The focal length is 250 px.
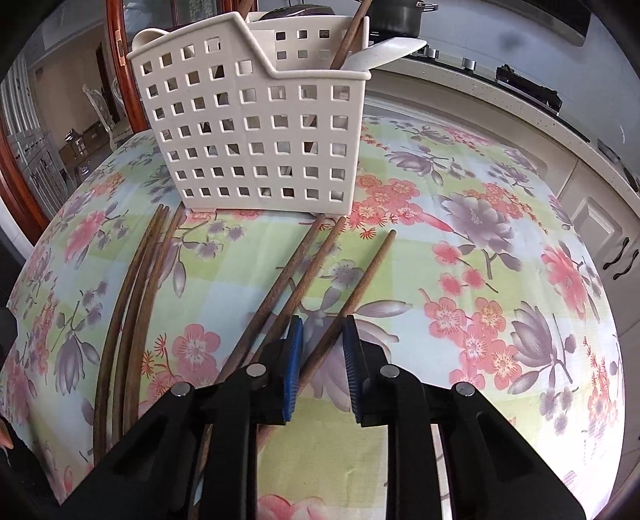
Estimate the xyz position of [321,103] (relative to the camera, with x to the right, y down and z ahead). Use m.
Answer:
(0.000, -0.087, 0.113)

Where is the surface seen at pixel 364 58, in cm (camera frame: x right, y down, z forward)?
(2.3, -11.1, 9.7)

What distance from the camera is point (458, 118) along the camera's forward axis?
42.3cm

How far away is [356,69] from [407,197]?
0.417ft

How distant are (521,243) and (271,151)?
0.748ft

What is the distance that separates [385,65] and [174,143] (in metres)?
0.51

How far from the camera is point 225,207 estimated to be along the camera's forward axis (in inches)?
7.25

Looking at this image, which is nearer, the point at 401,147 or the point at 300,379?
the point at 300,379

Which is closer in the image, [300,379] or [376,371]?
[376,371]

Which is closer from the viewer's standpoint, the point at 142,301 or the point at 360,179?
the point at 142,301

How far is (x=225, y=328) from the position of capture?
13.2 centimetres

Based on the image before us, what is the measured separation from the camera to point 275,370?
0.08m

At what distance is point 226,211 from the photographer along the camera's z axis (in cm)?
19.3

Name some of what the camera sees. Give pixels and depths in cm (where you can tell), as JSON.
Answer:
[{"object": "cream perforated basket", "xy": [256, 132], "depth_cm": 13.1}, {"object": "desk", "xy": [500, 248], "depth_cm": 17.0}, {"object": "pale spoon", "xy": [384, 50]}]

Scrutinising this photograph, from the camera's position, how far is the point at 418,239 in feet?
0.57

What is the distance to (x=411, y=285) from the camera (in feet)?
0.49

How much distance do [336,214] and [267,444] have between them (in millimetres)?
155
